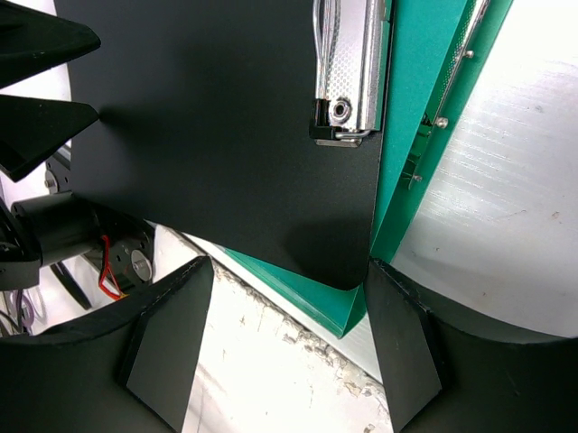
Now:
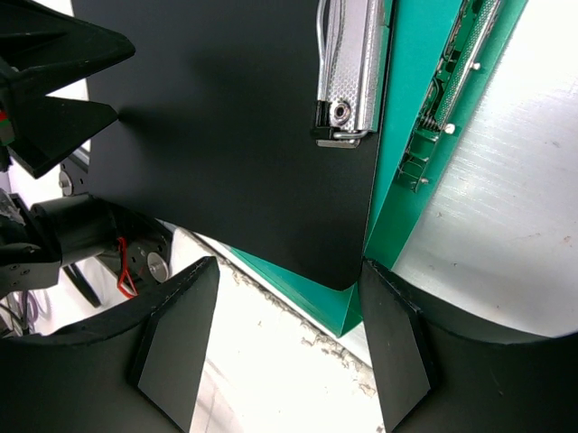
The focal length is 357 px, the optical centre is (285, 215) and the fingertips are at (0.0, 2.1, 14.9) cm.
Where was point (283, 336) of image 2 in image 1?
[266, 334]
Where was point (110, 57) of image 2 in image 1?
[71, 48]
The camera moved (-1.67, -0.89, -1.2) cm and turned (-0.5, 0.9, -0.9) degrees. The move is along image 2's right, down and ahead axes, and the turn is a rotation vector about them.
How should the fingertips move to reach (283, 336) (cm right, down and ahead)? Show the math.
In image 1: (266, 334)
Lens distortion: small
With the camera's turn undone = (266, 334) rotated by (0.5, -0.9, 0.9) degrees = (259, 330)
Disparity in x = 259 - 283 = -24 px
Pixels from centre = 259 - 285 = -26 px
Depth = (focal length * move right - pixels from centre * move ahead) / disparity = (357 * (-1.67) - (-26) * (-1.2)) / (-24) = (-596.19 - 31.2) / (-24) = -627.39 / (-24) = 26.1 cm
Right of the camera: about -0.2 cm
Down from the camera: about 9.0 cm
From the fingertips = (right, down, depth) - fingertips = (-0.2, 9.0, 26.1) - (0.0, 2.1, 14.9) = (-0.2, 6.9, 11.2) cm
Between the fingers? no
